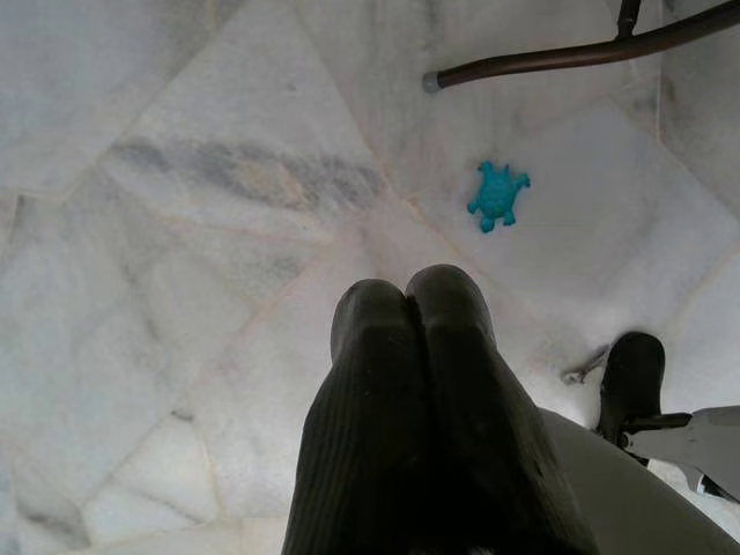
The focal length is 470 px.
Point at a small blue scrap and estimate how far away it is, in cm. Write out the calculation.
Location: (500, 187)
Opposite edges: (488, 231), (507, 166)
Size in the image = sqrt((507 - 488)^2 + (231 - 166)^2) = 68 px
Actual size: about 9.0 cm
Distance from the camera = focal length * actual size / size in the image = 470 * 9.0 / 68 = 62.2 cm
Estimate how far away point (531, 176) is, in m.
0.63
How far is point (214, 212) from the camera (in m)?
0.66
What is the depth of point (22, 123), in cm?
67.4
